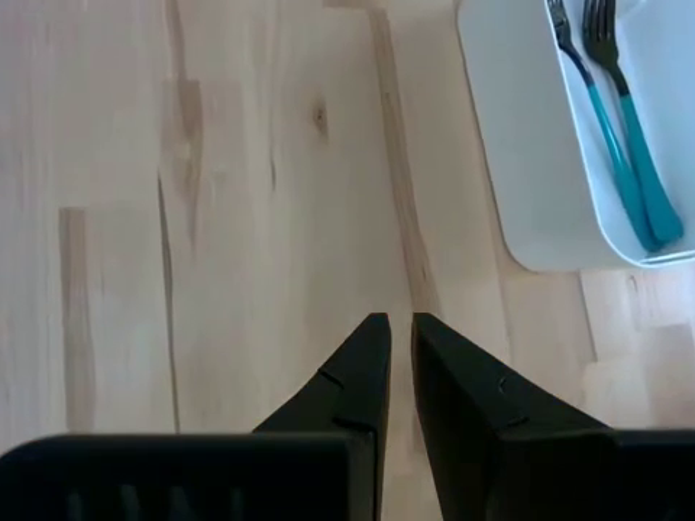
[INFO] the white bin at (629,217) observed depth: 11.2 in
[INFO] the white bin at (629,217) ↔ the spot at (481,242) distance: 4.0 in
[INFO] the spot at (346,65) camera range: 10.4 in
[INFO] nearer the camera, the spot at (225,323) or the spot at (481,242): the spot at (225,323)
[INFO] closer: the spot at (440,310) or the spot at (524,387): the spot at (524,387)
[INFO] lens-to-spot at (70,113) distance: 8.9 in
[INFO] distance from camera to the spot at (261,198): 9.5 in
